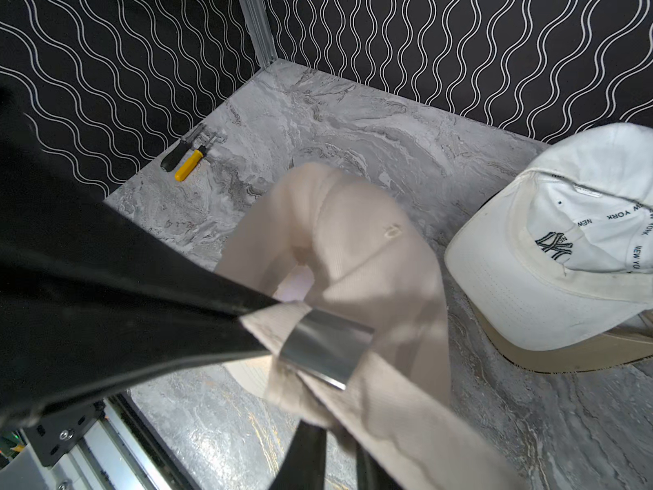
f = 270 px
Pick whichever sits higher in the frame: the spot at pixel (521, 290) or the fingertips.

The spot at pixel (521, 290)

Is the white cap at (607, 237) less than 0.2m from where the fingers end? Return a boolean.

False

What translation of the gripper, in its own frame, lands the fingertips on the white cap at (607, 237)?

0.291m to the right, then 0.046m down, then 0.213m forward

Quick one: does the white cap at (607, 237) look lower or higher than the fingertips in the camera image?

Higher

